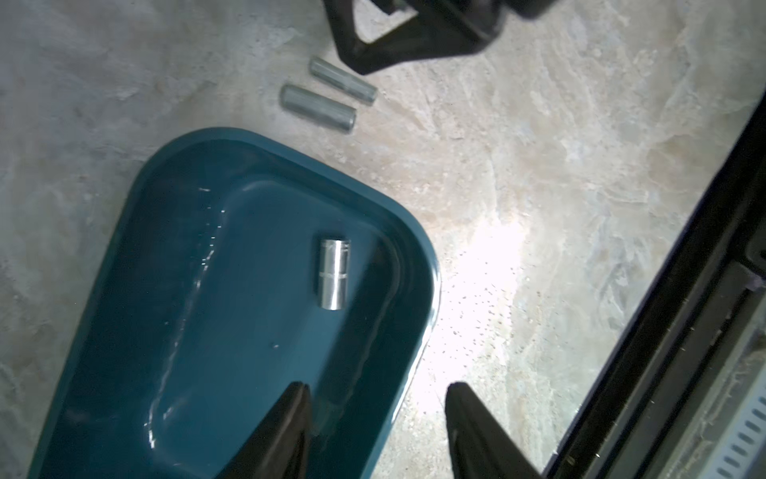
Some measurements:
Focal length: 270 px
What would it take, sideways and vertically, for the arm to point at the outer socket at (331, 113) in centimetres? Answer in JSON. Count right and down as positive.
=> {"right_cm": -3.4, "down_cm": -7.9}
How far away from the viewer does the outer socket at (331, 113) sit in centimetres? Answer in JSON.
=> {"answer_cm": 19.0}
